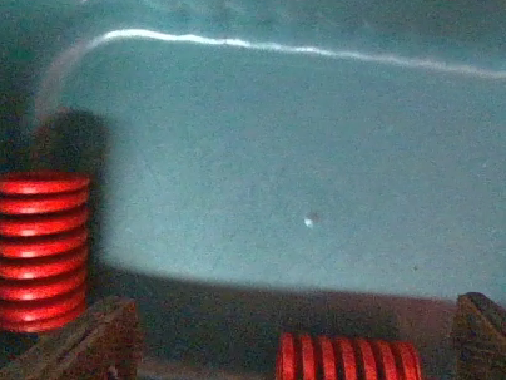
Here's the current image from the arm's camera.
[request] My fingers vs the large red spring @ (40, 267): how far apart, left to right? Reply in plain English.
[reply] Seen from the wrist camera, the large red spring @ (40, 267) is offset from the fingertips by 8.6 cm to the left.
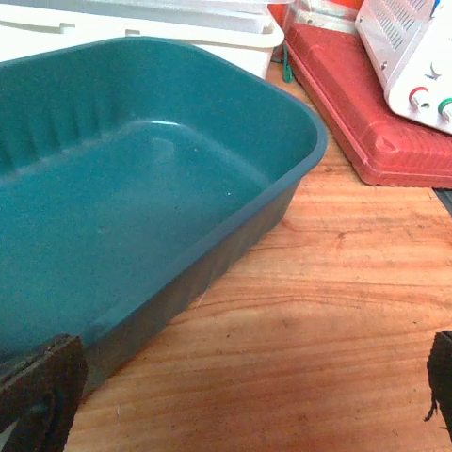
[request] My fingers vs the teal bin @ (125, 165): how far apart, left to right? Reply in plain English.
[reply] Seen from the wrist camera, the teal bin @ (125, 165) is offset from the fingertips by 9.1 cm to the left.
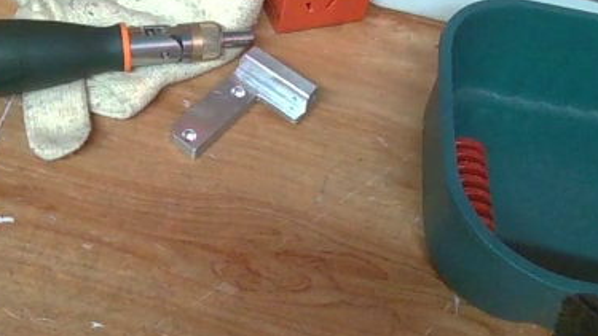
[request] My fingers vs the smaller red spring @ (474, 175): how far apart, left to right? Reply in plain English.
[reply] Seen from the wrist camera, the smaller red spring @ (474, 175) is offset from the fingertips by 10.1 cm to the right.
